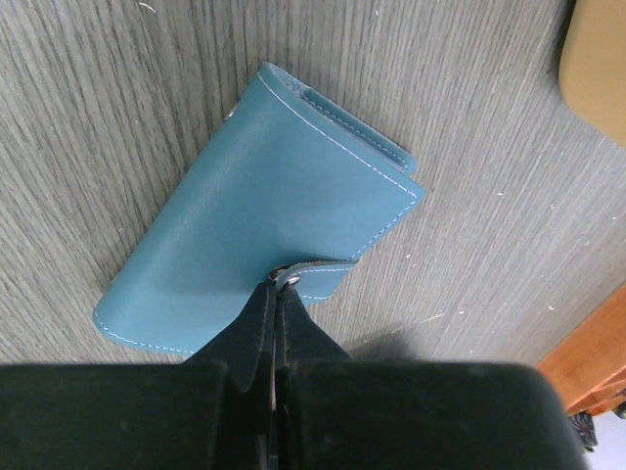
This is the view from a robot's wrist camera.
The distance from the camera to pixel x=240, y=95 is 11.9cm.
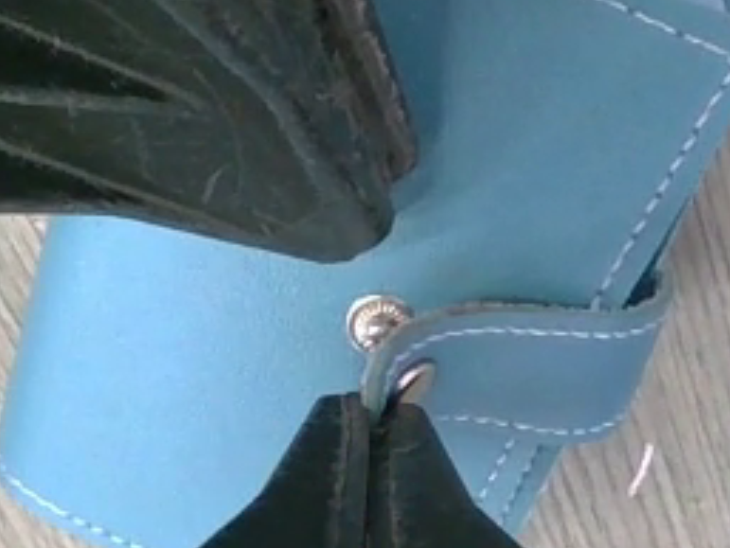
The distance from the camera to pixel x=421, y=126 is 14.2cm.
